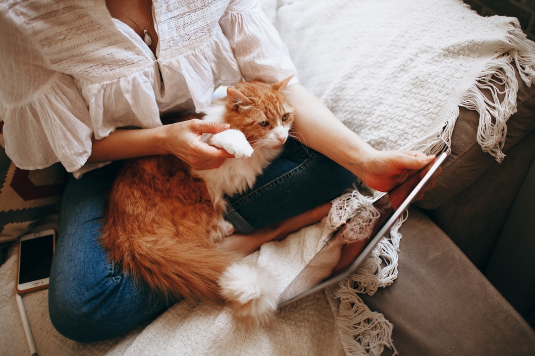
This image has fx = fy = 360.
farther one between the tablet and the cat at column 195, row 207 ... the cat
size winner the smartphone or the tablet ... the tablet
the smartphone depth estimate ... 0.678 m
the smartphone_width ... 0.064 m
